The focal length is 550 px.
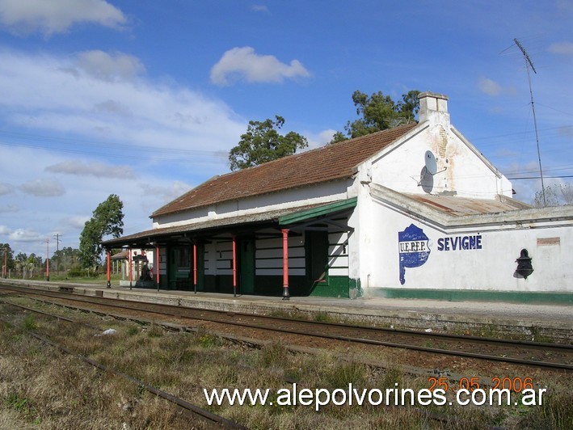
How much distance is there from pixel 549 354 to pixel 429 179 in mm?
13325

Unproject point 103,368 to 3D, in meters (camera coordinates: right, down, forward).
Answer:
(-2.64, 2.22, 7.88)

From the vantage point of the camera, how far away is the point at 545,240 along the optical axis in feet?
47.9

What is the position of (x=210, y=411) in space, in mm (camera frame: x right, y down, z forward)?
(-829, 2138, 5972)

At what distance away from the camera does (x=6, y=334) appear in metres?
12.4

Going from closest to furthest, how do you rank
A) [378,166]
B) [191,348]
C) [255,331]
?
[191,348] < [255,331] < [378,166]

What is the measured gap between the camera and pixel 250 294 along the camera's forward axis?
77.1 feet

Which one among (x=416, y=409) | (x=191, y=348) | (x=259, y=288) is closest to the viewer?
(x=416, y=409)

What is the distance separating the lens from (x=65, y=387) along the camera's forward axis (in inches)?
265

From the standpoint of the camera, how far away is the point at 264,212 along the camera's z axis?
22937mm

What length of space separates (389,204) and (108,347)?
11318 millimetres

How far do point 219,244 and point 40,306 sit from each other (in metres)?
8.40

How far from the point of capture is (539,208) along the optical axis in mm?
14724

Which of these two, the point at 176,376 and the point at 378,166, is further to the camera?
the point at 378,166

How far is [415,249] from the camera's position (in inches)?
704

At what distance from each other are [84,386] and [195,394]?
1418mm

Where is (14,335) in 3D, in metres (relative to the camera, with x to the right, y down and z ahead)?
(-6.03, 2.68, 12.16)

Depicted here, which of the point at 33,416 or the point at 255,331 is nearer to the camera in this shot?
the point at 33,416

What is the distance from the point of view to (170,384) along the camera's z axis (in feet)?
23.7

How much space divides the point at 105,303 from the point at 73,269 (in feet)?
187

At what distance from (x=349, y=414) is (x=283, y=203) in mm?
17345

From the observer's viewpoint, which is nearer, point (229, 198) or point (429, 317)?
point (429, 317)

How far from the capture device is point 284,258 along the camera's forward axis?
18.4m
